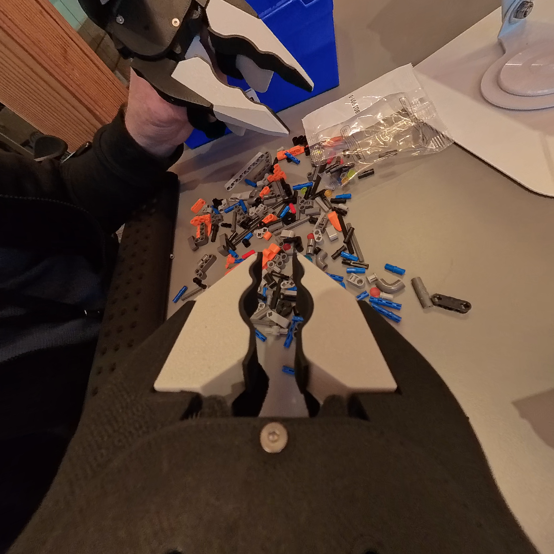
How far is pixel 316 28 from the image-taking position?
0.262m

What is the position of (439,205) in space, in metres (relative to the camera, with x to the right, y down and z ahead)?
(0.141, -0.062, 0.202)

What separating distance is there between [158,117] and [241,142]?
0.146 metres

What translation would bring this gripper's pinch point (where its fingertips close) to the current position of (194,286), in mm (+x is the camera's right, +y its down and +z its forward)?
(-101, 27, 133)

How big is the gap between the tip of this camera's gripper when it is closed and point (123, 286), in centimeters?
25.9

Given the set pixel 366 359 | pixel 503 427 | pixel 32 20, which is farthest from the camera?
pixel 32 20

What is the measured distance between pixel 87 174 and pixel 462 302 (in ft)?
1.537

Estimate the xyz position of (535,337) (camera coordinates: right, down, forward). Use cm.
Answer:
(16.2, 3.8, 14.6)

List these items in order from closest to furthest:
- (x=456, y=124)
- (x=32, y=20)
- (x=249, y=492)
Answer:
(x=249, y=492), (x=456, y=124), (x=32, y=20)

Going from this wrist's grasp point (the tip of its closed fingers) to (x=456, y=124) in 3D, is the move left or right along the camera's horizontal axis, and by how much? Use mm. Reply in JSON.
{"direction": "right", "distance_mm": 170}

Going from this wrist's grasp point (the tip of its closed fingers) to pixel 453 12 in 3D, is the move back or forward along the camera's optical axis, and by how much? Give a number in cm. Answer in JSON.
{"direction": "forward", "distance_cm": 13.0}

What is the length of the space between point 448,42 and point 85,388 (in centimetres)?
58.8

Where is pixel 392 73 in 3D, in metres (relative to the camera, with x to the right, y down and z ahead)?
(0.129, -0.227, 0.259)

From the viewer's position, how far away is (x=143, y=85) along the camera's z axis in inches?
9.01

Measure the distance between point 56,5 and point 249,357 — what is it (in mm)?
4332

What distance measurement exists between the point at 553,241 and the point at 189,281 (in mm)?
330

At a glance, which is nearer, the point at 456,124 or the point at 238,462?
the point at 238,462

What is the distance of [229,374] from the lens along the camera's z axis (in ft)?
0.219

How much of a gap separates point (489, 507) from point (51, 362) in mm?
359

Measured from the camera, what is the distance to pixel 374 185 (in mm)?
236

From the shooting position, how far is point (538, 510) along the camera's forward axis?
0.396ft

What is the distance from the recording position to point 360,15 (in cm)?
36.4

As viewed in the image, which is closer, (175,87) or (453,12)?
(175,87)

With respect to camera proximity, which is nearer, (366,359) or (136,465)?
(136,465)

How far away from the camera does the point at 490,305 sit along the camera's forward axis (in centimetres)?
16.1

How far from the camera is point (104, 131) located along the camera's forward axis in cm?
30.0

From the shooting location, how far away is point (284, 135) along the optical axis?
20.5 centimetres
